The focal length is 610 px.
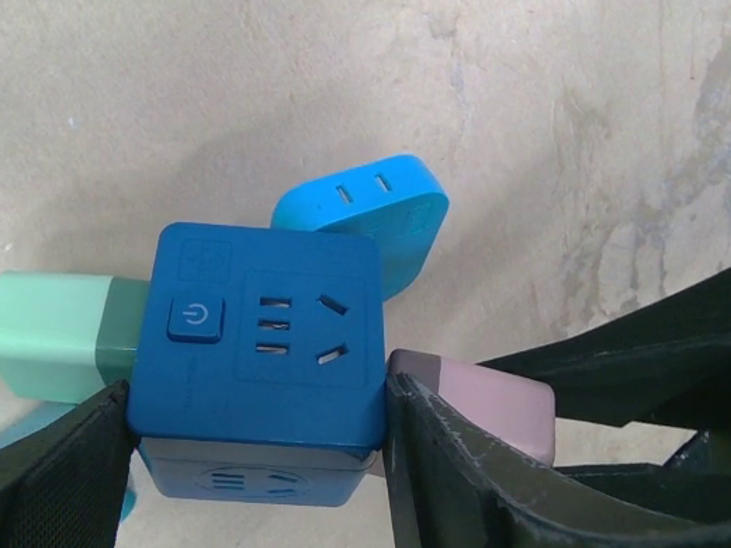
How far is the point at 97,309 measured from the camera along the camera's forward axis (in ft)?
0.488

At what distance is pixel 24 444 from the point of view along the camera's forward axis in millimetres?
94

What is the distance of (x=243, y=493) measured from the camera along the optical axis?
0.542ft

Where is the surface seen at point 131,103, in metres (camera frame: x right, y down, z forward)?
(-0.079, -0.057, 0.196)

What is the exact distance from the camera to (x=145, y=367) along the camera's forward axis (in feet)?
0.434

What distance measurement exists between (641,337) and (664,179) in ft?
0.629

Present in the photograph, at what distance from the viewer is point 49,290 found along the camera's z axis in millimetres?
150

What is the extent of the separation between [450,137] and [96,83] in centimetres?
13.9

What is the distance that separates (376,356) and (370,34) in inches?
5.61

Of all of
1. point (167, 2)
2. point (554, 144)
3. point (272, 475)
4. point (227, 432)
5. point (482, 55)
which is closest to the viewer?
point (227, 432)

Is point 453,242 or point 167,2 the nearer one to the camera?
point 167,2

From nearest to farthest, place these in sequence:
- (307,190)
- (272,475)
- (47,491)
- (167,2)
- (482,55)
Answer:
(47,491) < (272,475) < (307,190) < (167,2) < (482,55)

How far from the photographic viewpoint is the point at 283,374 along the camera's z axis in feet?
0.453

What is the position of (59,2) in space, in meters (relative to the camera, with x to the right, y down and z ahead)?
(-0.097, -0.086, 0.182)

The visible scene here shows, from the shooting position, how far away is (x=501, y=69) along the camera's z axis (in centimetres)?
26.4

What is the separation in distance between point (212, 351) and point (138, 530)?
0.115m

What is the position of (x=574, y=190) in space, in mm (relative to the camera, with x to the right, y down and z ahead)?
(95, -38, 289)

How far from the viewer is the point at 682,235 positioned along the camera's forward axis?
32.7 centimetres

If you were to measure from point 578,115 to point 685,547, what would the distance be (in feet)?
0.884

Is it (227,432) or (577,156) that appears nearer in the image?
(227,432)

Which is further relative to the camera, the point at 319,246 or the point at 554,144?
the point at 554,144

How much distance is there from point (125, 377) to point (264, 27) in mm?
135

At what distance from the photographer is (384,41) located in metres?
0.237
